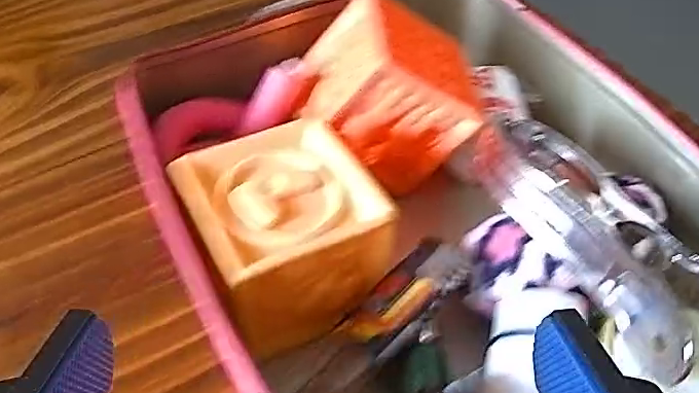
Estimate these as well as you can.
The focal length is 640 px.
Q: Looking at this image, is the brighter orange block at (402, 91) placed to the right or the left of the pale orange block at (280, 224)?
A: right
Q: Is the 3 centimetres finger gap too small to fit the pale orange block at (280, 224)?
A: yes
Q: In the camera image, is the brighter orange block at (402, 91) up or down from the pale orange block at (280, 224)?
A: up
